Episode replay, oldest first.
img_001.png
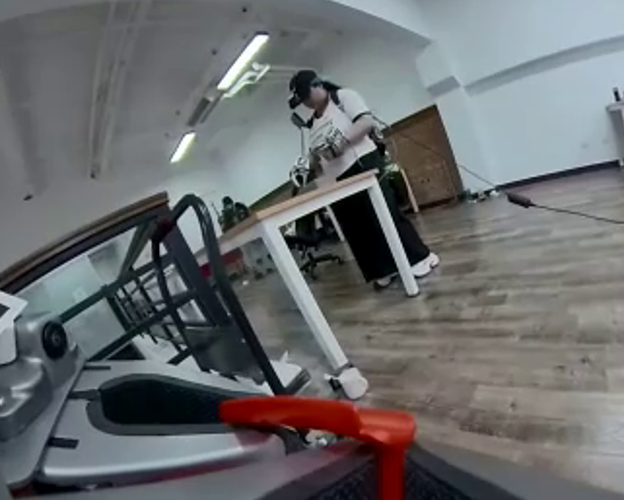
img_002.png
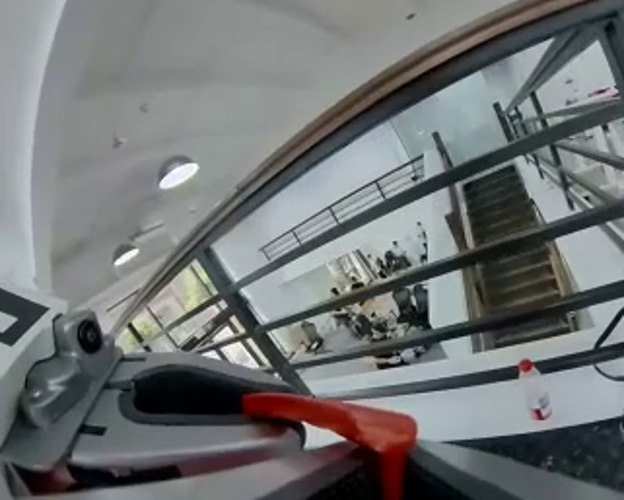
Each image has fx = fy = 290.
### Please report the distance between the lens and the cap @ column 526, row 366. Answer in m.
0.52 m

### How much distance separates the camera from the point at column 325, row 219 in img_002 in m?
7.61 m

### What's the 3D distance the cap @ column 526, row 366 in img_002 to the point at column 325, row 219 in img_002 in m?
7.18 m

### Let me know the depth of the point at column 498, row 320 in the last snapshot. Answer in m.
0.58 m

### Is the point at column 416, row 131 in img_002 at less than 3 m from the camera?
No

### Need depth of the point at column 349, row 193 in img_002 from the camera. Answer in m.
7.32 m

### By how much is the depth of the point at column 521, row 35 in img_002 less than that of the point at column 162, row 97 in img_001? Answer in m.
4.37 m

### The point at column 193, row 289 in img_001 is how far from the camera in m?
1.23 m

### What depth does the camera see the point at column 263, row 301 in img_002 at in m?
8.46 m

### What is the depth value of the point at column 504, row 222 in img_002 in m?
4.49 m

